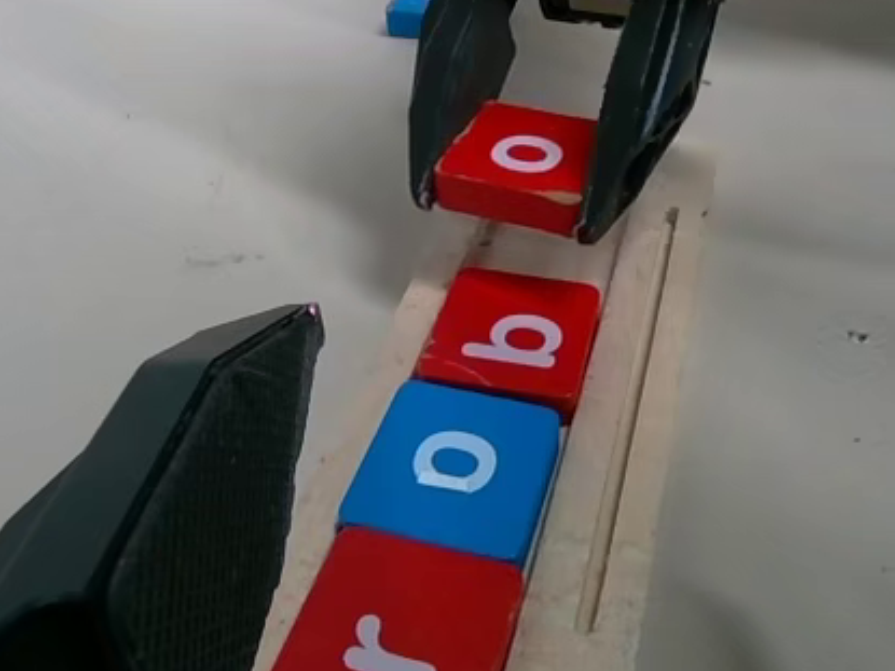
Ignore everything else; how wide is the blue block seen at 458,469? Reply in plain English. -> The breadth of the blue block seen at 458,469 is about 0.028 m.
